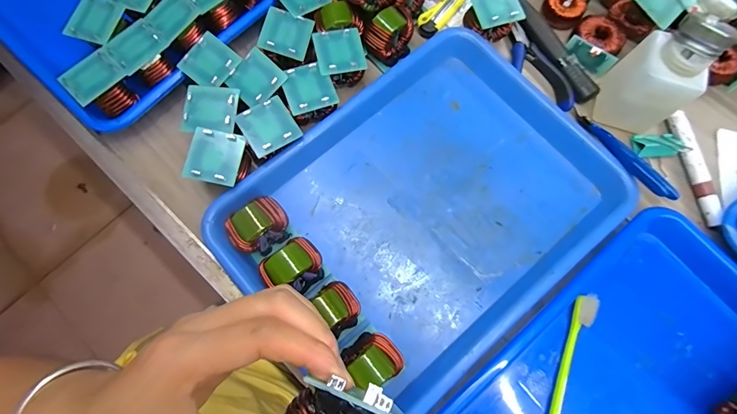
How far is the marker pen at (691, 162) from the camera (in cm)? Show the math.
Edges: (674, 112), (717, 226)
Actual size across the line of sight ≈ 11.9 cm
Size in pixels = √((717 - 674)² + (226 - 112)²) = 122 px
Focal length ≈ 370 px
Distance = focal length · actual size / size in pixels = 370 · 11.9 / 122 = 36.1 cm
